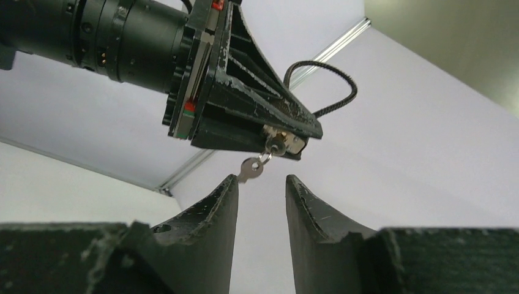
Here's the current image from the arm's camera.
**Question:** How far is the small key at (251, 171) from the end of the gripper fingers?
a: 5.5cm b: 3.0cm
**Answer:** b

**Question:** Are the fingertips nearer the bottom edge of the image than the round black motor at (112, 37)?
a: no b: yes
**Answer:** b

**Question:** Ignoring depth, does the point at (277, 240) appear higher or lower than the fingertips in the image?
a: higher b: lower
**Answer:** b

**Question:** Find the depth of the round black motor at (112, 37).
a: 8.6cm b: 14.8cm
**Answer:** b

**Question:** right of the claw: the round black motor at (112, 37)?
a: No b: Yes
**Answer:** a

